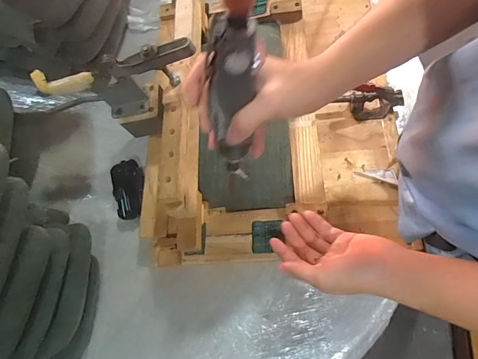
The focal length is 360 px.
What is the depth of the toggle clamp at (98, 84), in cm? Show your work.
Edge pixels: (35, 87), (195, 50)
Actual span: about 24.9 cm
Span in the image = sqrt((195 - 35)^2 + (87 - 50)^2) = 164 px
Distance from the camera = focal length * actual span / span in the image = 360 * 24.9 / 164 = 54.7 cm
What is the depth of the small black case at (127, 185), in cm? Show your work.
Edge pixels: (125, 160), (132, 219)
Actual span: about 11.1 cm
Span in the image = sqrt((132 - 125)^2 + (219 - 160)^2) = 59 px
Distance from the camera = focal length * actual span / span in the image = 360 * 11.1 / 59 = 67.7 cm
